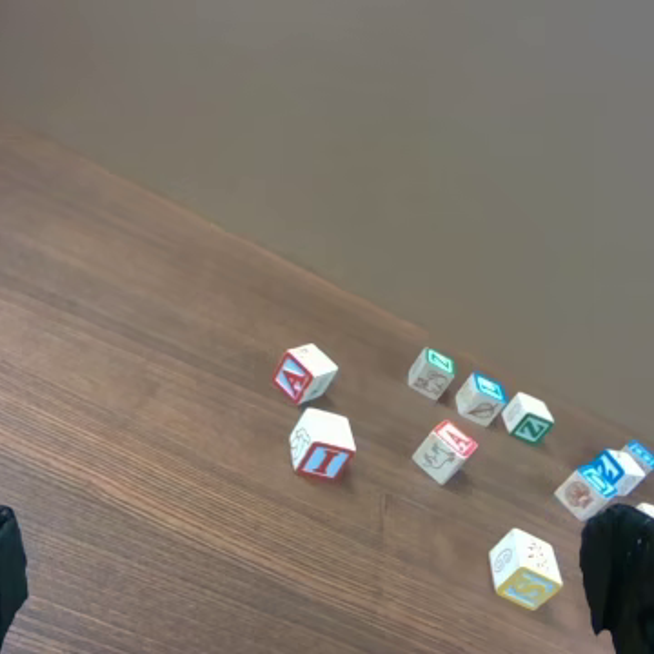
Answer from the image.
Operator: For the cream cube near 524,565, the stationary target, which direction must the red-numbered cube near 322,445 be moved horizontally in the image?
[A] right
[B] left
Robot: [A]
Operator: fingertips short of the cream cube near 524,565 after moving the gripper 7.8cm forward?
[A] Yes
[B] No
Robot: [A]
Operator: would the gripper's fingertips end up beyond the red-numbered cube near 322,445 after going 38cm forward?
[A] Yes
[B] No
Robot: [A]
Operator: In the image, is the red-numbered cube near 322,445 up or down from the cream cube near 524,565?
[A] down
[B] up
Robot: [B]
